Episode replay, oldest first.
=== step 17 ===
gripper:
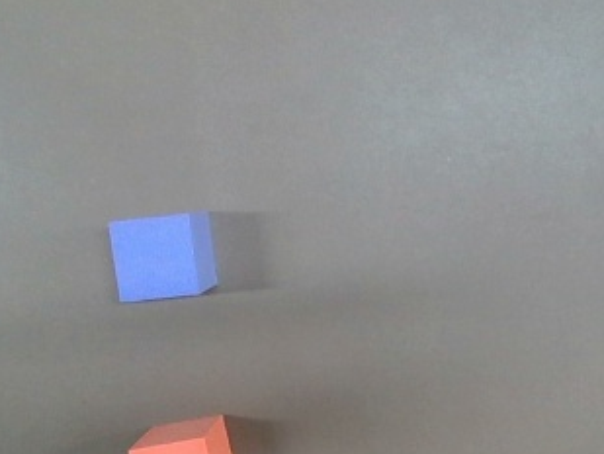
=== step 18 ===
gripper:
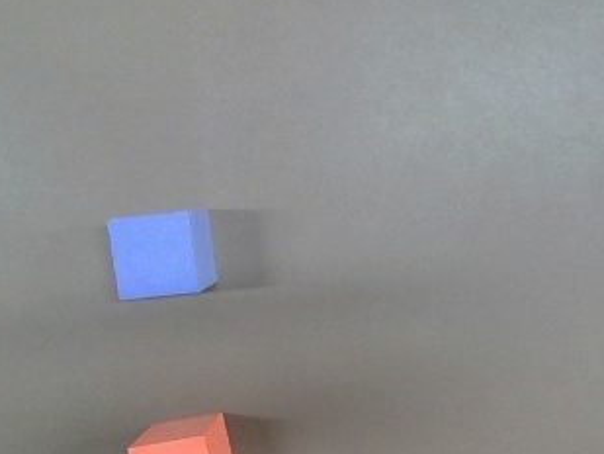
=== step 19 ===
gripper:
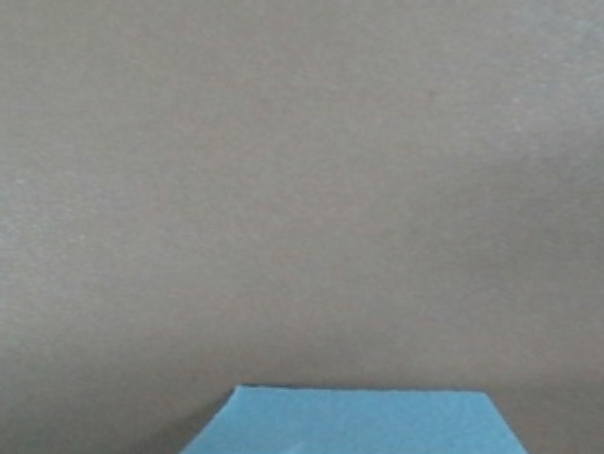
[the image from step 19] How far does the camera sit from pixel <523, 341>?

Approx. 17.3 cm.

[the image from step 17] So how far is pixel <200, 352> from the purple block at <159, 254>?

Approx. 11.0 cm.

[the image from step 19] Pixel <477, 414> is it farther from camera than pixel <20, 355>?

Nope.

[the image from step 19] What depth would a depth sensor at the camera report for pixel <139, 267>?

Approx. 17.7 cm.

